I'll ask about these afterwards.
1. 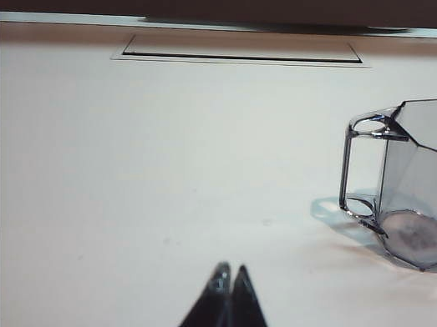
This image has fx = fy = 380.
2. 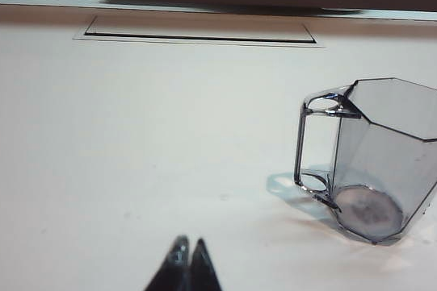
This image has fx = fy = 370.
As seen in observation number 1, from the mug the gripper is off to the left.
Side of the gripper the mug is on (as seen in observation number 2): right
